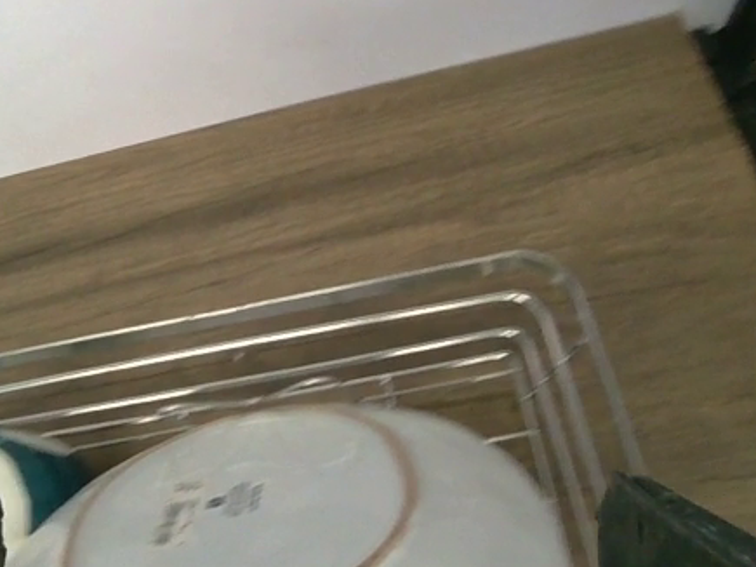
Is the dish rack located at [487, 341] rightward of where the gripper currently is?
yes
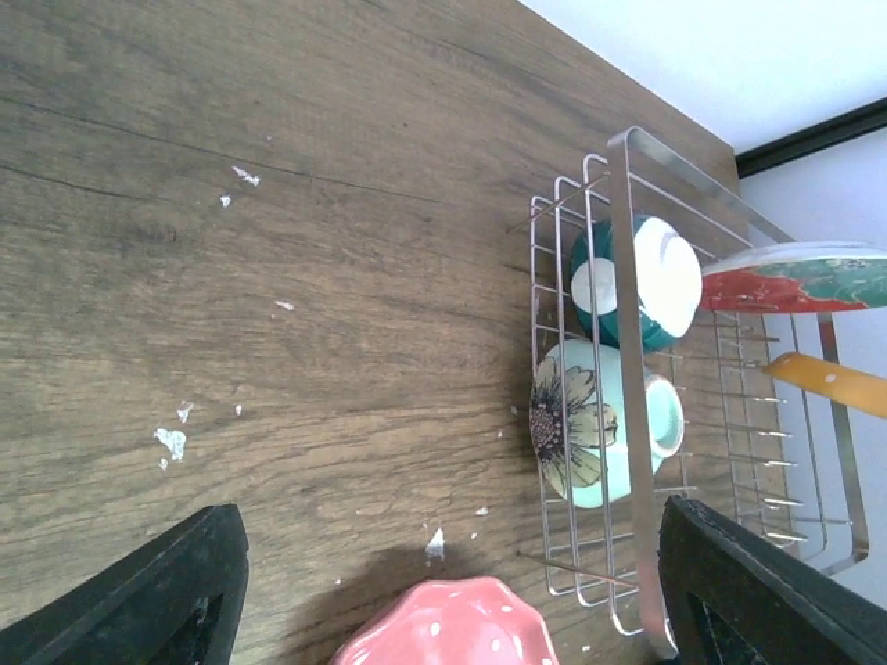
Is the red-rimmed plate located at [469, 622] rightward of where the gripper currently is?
yes
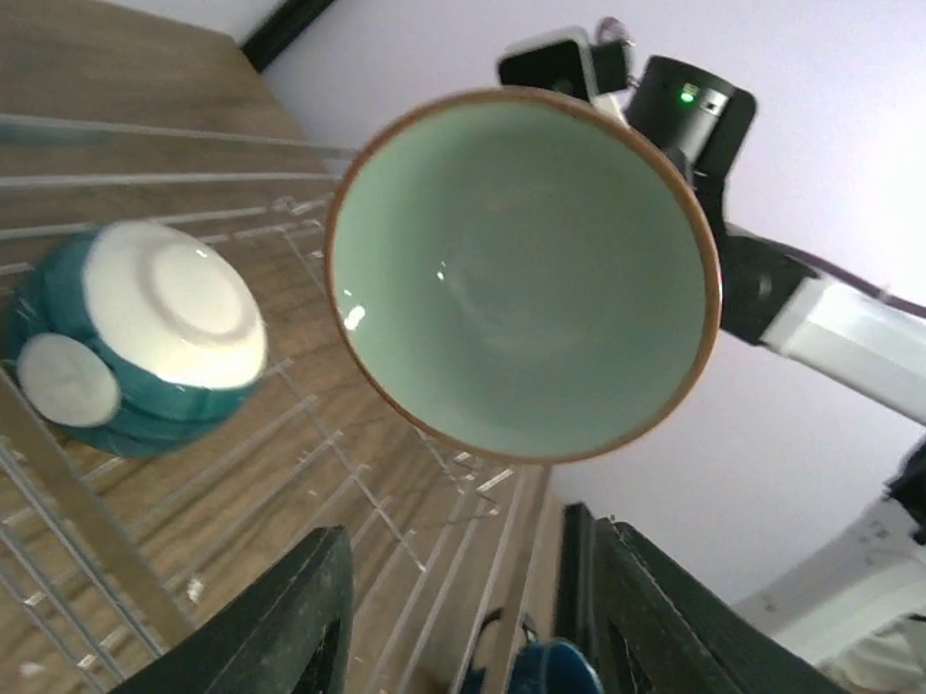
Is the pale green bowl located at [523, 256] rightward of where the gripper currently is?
yes
